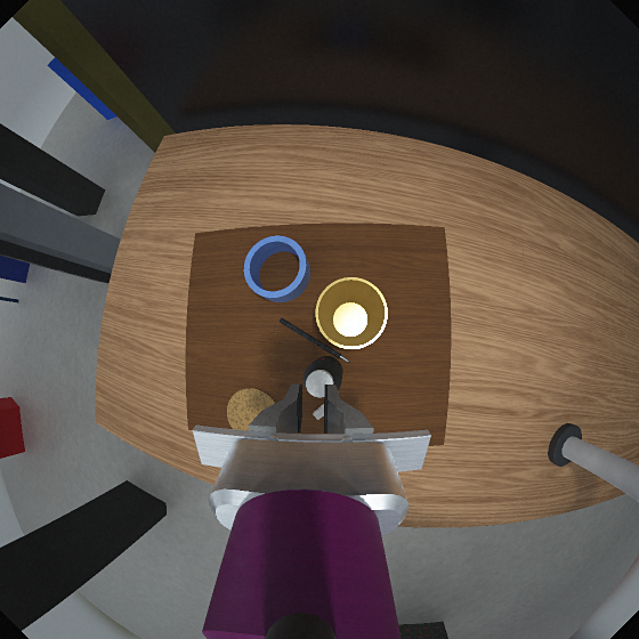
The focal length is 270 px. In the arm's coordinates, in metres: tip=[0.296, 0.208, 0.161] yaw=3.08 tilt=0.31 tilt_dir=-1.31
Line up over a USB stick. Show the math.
USB stick: pixel (318, 412)
Going straight down, the gripper lands at: (326, 376)
Error right in the image ≈ -0.019 m
Error up in the image ≈ -0.072 m
Image right, in the arm's axes = (cos(yaw), sin(yaw)) = (cos(3.08), sin(3.08)) = (-0.998, 0.062)
Image up, in the arm's axes = (-sin(yaw), cos(yaw)) = (-0.062, -0.998)
Move = error right × image right + error up × image up = -0.019 × (-0.998, 0.062) + (-0.072) × (-0.062, -0.998) = (0.023, 0.071) m
New position = tip + move = (0.296, 0.208) + (0.023, 0.071) = (0.319, 0.279) m
Length of the move = √(0.023² + 0.071²) = 0.075 m
Lined up already (within 0.02 m)? 0.075 ≥ 0.02, so no
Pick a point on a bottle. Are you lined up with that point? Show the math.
Bottle: pixel (322, 375)
Going straight down, the gripper lands at: (326, 376)
Error right in the image ≈ -0.005 m
Error up in the image ≈ 0.001 m
Image right, in the arm's axes = (cos(yaw), sin(yaw)) = (cos(3.08), sin(3.08)) = (-0.998, 0.062)
Image up, in the arm's axes = (-sin(yaw), cos(yaw)) = (-0.062, -0.998)
Move = error right × image right + error up × image up = -0.005 × (-0.998, 0.062) + 0.001 × (-0.062, -0.998) = (0.005, -0.001) m
New position = tip + move = (0.296, 0.208) + (0.005, -0.001) = (0.301, 0.207) m
Length of the move = √(0.005² + (-0.001)²) = 0.005 m
Lined up (within 0.02 m)? 0.005 < 0.02, so yes
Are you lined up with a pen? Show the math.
Pen: pixel (313, 340)
Going straight down, the gripper lands at: (326, 376)
Error right in the image ≈ -0.029 m
Error up in the image ≈ 0.039 m
Image right, in the arm's axes = (cos(yaw), sin(yaw)) = (cos(3.08), sin(3.08)) = (-0.998, 0.062)
Image up, in the arm's axes = (-sin(yaw), cos(yaw)) = (-0.062, -0.998)
Move = error right × image right + error up × image up = -0.029 × (-0.998, 0.062) + 0.039 × (-0.062, -0.998) = (0.027, -0.041) m
New position = tip + move = (0.296, 0.208) + (0.027, -0.041) = (0.323, 0.167) m
Length of the move = √(0.027² + (-0.041)²) = 0.049 m
Lined up (within 0.02 m)? 0.049 ≥ 0.02, so no
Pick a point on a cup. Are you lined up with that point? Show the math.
Cup: pixel (352, 313)
Going straight down, the gripper lands at: (326, 376)
Error right in the image ≈ 0.029 m
Error up in the image ≈ 0.081 m
Image right, in the arm's axes = (cos(yaw), sin(yaw)) = (cos(3.08), sin(3.08)) = (-0.998, 0.062)
Image up, in the arm's axes = (-sin(yaw), cos(yaw)) = (-0.062, -0.998)
Move = error right × image right + error up × image up = 0.029 × (-0.998, 0.062) + 0.081 × (-0.062, -0.998) = (-0.034, -0.079) m
New position = tip + move = (0.296, 0.208) + (-0.034, -0.079) = (0.262, 0.129) m
Length of the move = √((-0.034)² + (-0.079)²) = 0.086 m
Lined up (within 0.02 m)? 0.086 ≥ 0.02, so no
